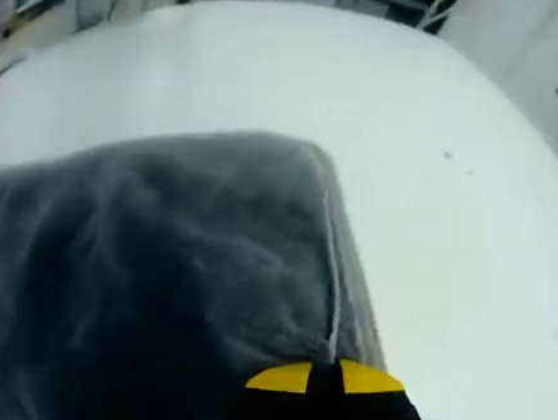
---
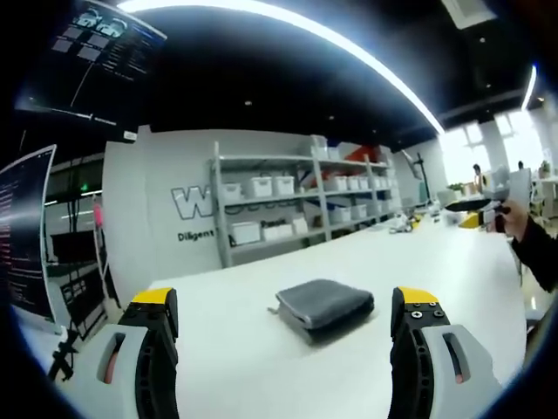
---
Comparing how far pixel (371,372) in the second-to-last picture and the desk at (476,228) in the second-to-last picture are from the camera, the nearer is pixel (371,372) in the second-to-last picture.
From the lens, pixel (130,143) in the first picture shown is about 0.178 meters away.
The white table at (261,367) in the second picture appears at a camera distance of 0.220 meters.
